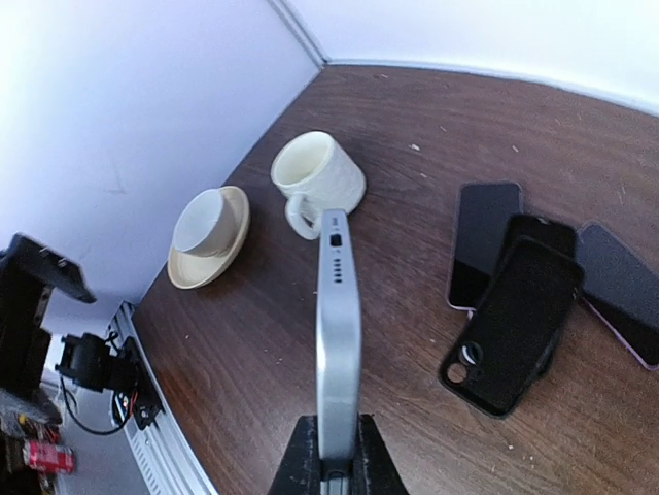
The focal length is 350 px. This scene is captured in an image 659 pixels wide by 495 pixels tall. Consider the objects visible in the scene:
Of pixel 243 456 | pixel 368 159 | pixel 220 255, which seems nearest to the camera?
pixel 243 456

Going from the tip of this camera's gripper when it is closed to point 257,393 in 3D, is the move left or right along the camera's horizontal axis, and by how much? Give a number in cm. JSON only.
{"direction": "left", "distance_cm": 9.6}

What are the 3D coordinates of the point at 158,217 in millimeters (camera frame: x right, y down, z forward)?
(-369, -59, 666)

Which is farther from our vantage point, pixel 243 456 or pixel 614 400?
pixel 243 456

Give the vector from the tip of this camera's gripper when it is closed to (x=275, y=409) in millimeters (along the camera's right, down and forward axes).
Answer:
(-71, 138, 283)

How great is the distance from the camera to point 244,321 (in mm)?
467

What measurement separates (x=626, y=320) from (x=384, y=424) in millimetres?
249

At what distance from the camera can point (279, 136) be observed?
65.5 cm

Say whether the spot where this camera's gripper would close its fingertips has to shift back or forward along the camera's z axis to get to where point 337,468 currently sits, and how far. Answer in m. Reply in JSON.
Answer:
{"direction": "back", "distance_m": 0.022}

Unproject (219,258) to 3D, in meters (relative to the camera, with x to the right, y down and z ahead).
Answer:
(-0.186, 0.021, 0.545)

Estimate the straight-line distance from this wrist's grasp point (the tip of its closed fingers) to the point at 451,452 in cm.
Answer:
23.9

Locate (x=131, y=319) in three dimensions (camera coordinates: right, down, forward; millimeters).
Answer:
(-425, 154, 635)

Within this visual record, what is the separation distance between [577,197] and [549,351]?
0.177 metres

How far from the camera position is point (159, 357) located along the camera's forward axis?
0.529 meters

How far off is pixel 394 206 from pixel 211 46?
50.9 centimetres

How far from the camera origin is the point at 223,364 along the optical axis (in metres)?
0.448

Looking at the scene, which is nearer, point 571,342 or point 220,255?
point 571,342

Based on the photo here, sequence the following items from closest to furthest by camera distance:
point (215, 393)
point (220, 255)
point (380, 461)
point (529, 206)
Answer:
1. point (380, 461)
2. point (529, 206)
3. point (215, 393)
4. point (220, 255)

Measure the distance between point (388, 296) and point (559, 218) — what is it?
205mm

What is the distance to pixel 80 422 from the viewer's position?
22.49 inches

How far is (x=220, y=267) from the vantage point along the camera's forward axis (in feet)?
1.676

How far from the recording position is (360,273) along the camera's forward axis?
1.343ft

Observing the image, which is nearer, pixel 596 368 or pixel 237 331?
pixel 596 368

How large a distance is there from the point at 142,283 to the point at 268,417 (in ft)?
1.583

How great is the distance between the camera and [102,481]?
45.6cm

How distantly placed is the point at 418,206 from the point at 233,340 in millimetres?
304

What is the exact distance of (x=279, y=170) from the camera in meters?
0.455
